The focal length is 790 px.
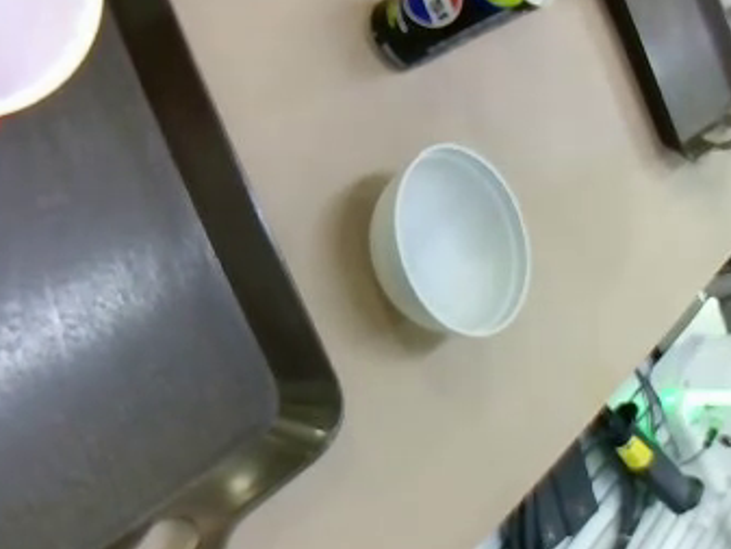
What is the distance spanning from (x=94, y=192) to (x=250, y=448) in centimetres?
15.1

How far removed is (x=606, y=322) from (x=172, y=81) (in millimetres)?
416

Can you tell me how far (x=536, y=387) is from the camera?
0.57 m

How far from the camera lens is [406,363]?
49.1cm

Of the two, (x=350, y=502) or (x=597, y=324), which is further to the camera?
(x=597, y=324)

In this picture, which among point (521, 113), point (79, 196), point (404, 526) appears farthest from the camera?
point (521, 113)

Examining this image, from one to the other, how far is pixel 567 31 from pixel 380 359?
1.262 feet

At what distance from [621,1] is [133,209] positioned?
52.6cm

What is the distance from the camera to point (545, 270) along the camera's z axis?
606 mm

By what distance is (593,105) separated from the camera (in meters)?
0.68

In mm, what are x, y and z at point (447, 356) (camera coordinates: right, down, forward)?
(55, 55, 524)

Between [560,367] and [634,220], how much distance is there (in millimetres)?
173

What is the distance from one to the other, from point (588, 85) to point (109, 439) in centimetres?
52.8

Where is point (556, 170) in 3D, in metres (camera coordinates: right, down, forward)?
(0.157, -0.087, 0.635)

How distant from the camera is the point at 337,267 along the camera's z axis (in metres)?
0.46

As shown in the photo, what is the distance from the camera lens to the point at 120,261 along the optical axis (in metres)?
0.37

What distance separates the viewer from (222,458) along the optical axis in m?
0.39

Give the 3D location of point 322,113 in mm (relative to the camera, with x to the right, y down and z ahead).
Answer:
(-27, -98, 475)

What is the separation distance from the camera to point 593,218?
0.67 metres

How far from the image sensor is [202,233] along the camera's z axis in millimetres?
397

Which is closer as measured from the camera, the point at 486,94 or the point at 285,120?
the point at 285,120

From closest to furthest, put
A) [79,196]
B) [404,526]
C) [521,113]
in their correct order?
[79,196]
[404,526]
[521,113]

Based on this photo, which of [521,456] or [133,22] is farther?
[521,456]
